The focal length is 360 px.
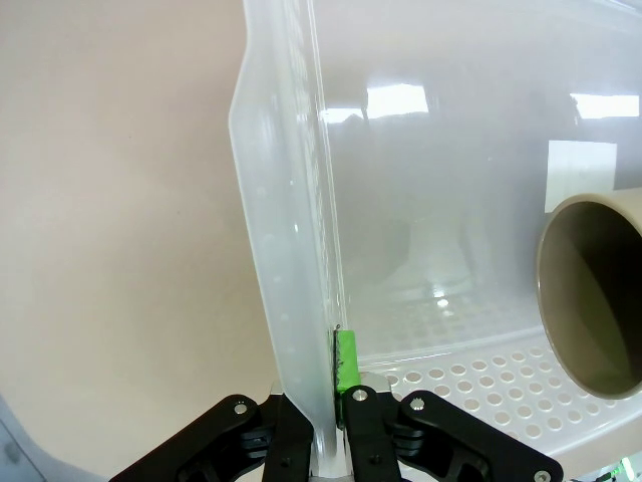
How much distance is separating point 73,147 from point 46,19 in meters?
0.099

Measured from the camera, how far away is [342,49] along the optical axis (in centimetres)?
16.0

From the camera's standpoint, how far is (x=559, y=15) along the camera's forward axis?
139 millimetres

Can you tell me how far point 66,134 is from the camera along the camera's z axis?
0.617 ft

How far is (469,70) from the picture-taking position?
0.158 m

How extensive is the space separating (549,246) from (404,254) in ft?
0.264

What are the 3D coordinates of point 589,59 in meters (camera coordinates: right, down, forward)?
(0.155, -0.107, 0.147)

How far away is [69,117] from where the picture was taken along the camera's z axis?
184mm

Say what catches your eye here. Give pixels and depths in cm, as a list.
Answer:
- basket (281, 200): 8.0 cm

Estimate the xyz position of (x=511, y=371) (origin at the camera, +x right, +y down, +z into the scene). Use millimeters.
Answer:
(118, 77, 195)

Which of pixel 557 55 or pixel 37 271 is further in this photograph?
pixel 37 271

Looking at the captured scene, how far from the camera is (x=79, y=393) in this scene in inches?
11.01

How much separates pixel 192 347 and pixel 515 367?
21.4 cm

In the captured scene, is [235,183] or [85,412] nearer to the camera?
[235,183]

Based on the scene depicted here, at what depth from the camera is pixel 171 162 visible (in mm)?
188

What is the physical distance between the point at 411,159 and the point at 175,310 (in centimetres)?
17.3

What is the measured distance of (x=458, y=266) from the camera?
19.7cm

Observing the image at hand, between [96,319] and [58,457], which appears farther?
[58,457]
